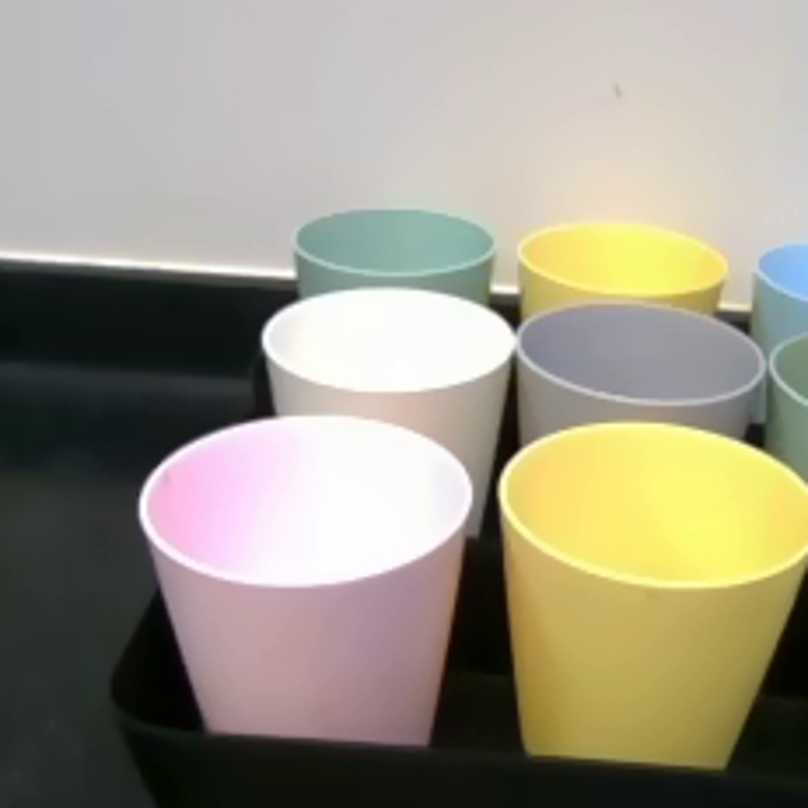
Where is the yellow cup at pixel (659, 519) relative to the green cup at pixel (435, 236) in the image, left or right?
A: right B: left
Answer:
A
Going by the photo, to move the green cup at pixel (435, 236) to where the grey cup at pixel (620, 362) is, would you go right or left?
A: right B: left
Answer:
A
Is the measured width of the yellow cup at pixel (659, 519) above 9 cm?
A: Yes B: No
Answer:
B
